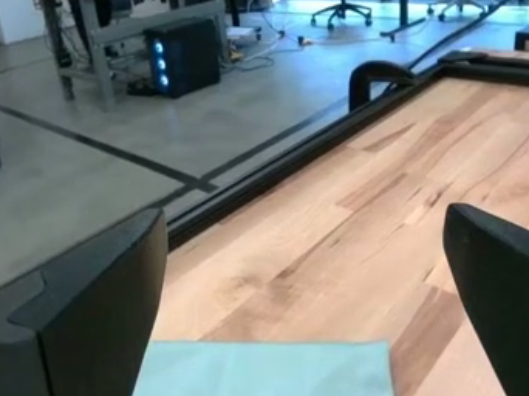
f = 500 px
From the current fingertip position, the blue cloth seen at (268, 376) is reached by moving 0.4 cm to the left, 17.6 cm down and 13.3 cm forward.
